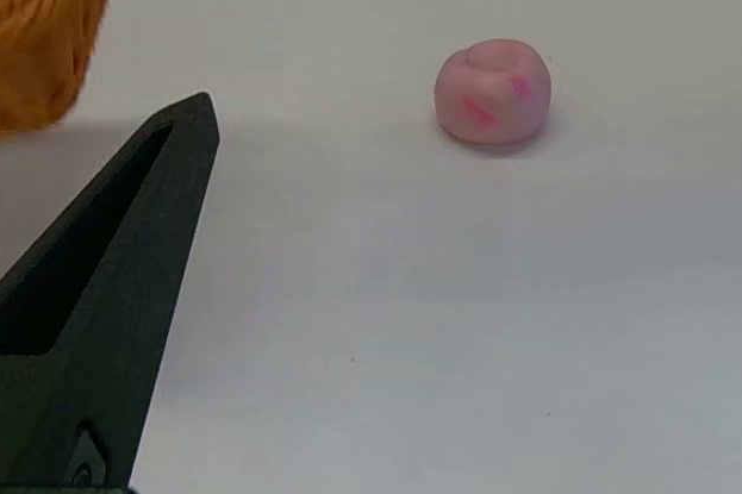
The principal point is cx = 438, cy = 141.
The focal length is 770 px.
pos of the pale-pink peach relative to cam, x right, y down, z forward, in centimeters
(2.7, -3.1, 39.2)

